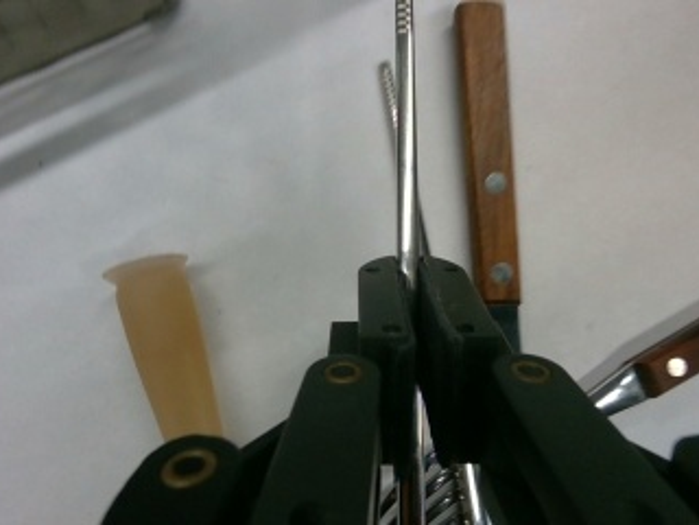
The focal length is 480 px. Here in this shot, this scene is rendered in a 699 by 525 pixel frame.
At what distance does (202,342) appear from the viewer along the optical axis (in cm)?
12.8

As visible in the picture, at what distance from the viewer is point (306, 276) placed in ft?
0.466

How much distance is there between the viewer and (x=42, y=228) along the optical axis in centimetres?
13.3

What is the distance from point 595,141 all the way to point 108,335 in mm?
168

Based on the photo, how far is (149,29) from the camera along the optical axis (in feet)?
0.473

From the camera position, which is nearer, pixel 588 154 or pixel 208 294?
pixel 208 294

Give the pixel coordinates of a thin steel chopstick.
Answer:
[407, 132]

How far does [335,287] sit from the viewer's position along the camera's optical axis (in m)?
0.143

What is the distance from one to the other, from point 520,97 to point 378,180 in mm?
60

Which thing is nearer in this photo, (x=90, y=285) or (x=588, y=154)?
(x=90, y=285)

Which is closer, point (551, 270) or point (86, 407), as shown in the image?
point (86, 407)

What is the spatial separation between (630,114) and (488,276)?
8.7 cm

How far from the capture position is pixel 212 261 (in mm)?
138

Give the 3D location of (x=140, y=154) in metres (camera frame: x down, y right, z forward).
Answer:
(-0.031, -0.060, 0.139)

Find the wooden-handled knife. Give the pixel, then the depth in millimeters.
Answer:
(488, 165), 145 millimeters

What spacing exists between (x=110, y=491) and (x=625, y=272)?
171 mm

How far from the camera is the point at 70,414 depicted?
12.8cm

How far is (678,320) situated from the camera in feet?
0.519

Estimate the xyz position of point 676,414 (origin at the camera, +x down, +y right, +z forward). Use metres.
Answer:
(0.051, 0.110, 0.153)
